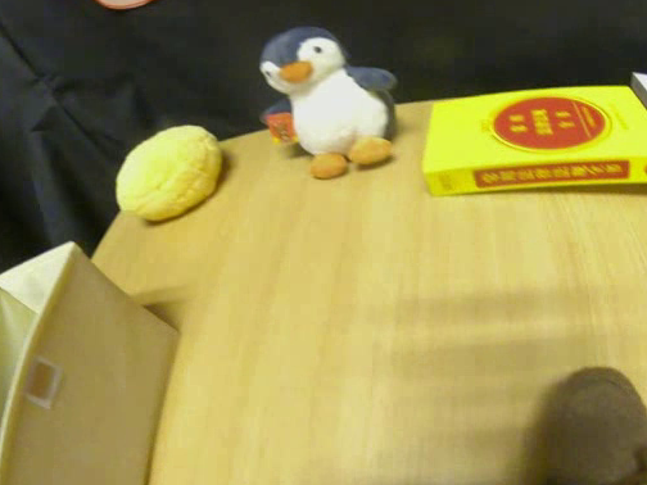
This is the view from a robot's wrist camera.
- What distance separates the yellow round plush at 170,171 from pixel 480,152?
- Roughly 40.1 cm
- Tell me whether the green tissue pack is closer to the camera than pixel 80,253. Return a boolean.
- Not in the image
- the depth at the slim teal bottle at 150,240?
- No slim teal bottle in this image
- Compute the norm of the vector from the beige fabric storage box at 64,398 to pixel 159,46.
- Roughly 79.9 cm
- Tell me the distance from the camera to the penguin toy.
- Roughly 48.7 cm
